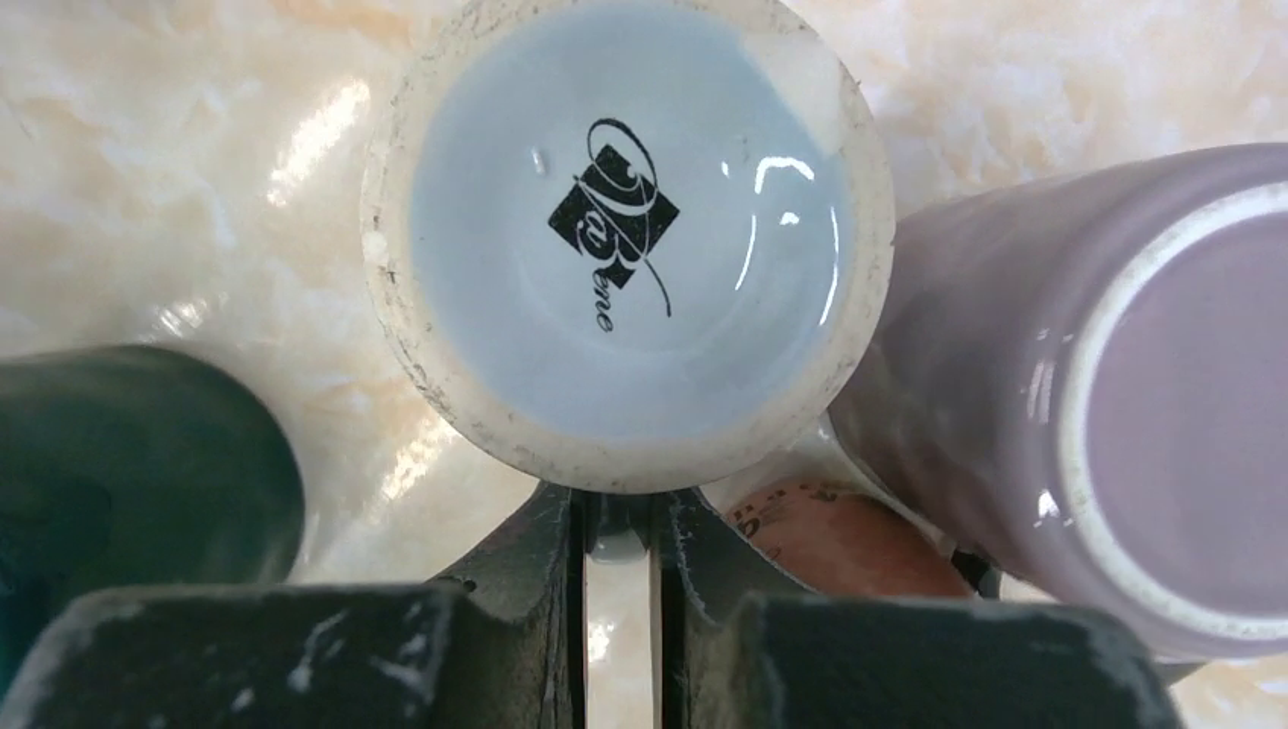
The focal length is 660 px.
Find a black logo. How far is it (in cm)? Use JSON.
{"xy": [614, 216], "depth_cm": 8.6}
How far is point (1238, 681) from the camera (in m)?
0.195
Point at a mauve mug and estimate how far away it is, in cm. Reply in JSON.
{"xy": [1062, 403], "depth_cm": 9.7}
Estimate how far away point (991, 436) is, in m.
0.108
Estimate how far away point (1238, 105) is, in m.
0.176
